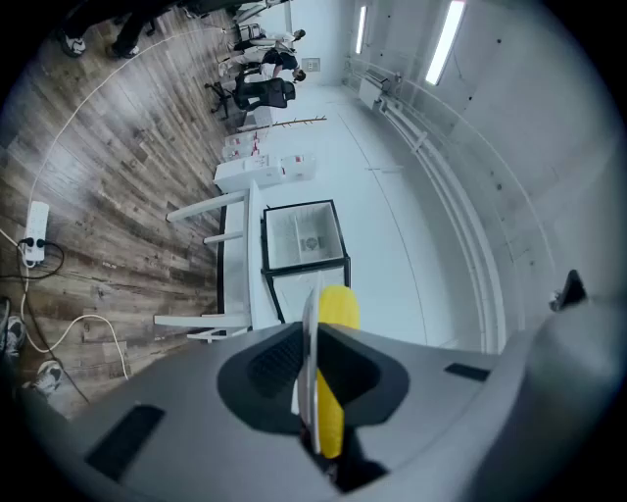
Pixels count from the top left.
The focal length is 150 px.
Q: Tell me the distance from the camera to the small fridge located at <304, 238>. [m] Roughly is fine. Digits only.
A: 1.1
Q: How much more distant from the viewpoint is pixel <413, 291> than pixel <296, 227> (m)? Roughly is fine. Digits only.
A: 0.4
Q: Pixel <393, 152> is how far from the camera (m)? Roughly is fine. Digits only.
A: 2.1
Q: Of the two, pixel <441, 185> and pixel <317, 362>, which one is farther back?
A: pixel <441, 185>
Q: How much distance separates the camera from pixel <214, 248> (m)? Roughly is fine. Digits only.
A: 1.5
Q: depth from camera for pixel <382, 327>
[m] Roughly is fine. Digits only.
A: 1.3
Q: how far is pixel <441, 185> from the small fridge located at <304, 238> in real life
[m] Roughly is fine. Digits only.
A: 1.8
